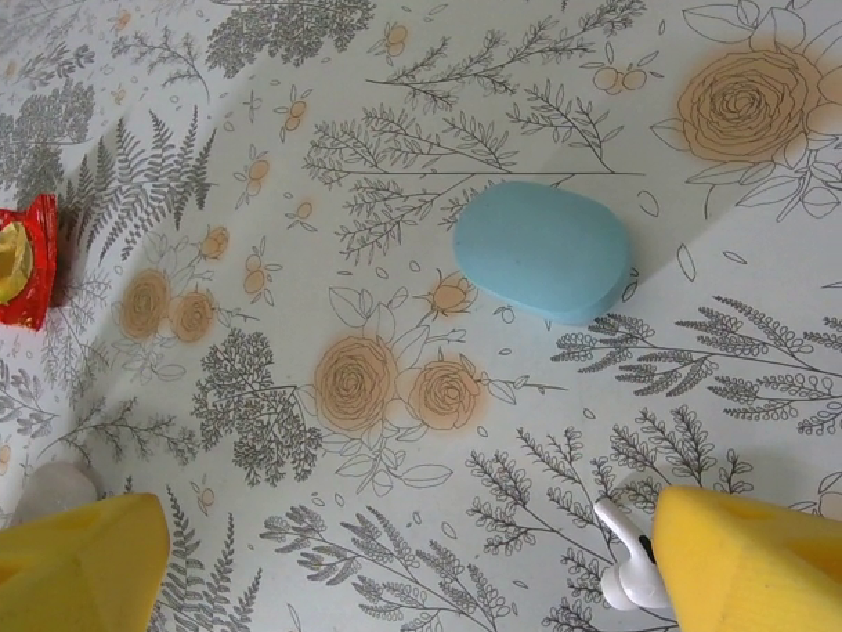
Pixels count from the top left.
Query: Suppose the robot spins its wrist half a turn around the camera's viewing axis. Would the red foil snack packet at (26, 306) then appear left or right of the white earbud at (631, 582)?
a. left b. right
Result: b
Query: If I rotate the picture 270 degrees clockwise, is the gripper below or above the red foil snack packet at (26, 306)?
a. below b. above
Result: b
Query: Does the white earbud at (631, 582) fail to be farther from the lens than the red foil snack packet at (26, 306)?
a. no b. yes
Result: b
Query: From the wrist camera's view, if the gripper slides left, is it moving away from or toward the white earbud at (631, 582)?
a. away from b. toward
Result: a
